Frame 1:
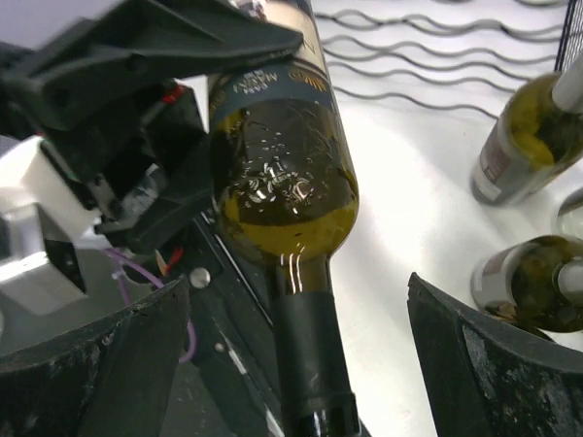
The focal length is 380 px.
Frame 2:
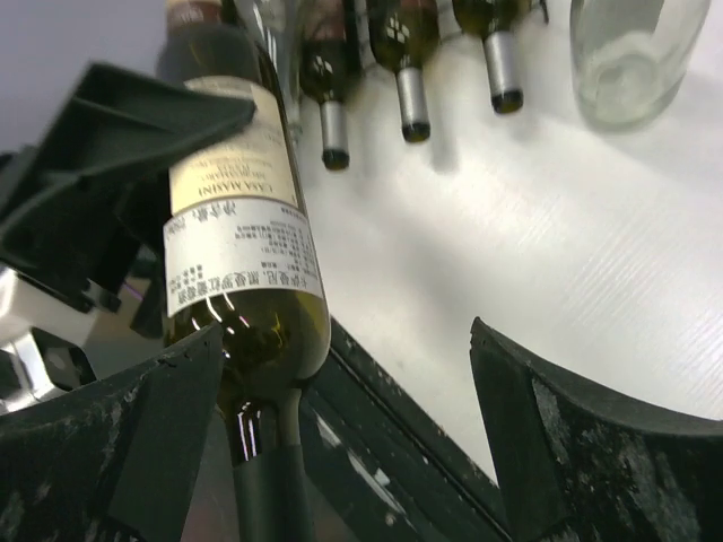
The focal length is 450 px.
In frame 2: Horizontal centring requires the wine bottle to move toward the right.
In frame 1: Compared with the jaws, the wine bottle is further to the right in the image.
